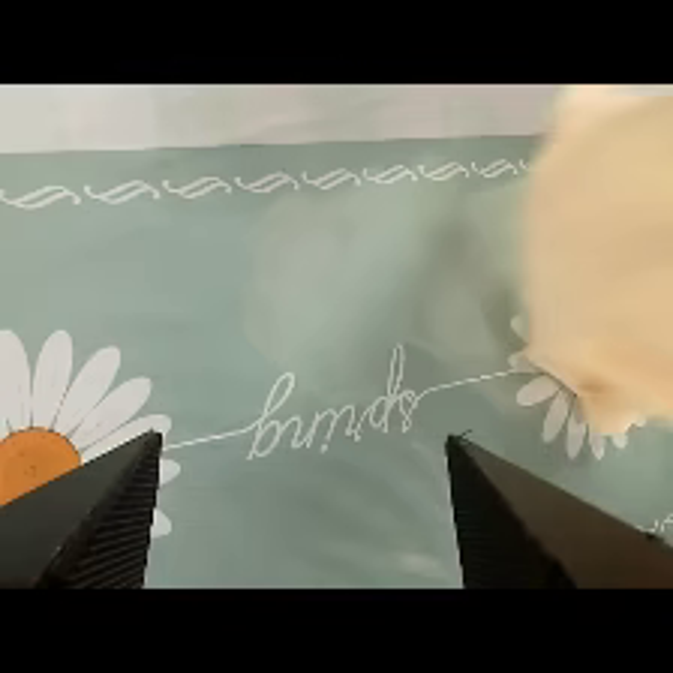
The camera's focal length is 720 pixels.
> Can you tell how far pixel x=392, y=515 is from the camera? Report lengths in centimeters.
around 37.2 centimeters
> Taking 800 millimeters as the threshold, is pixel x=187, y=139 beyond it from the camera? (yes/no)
no
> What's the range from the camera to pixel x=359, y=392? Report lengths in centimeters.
around 36.7 centimeters
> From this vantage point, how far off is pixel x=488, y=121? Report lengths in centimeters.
around 41.2 centimeters
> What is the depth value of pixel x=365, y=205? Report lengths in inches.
around 14.7 inches
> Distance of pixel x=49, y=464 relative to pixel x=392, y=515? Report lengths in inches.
around 6.7 inches
